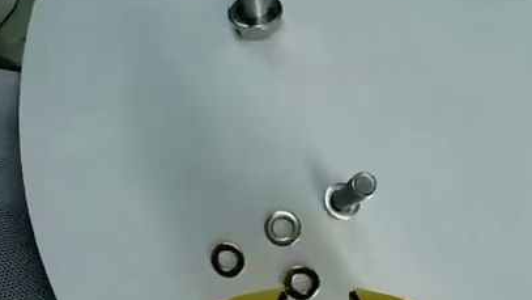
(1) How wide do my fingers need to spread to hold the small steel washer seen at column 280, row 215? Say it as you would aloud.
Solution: two centimetres
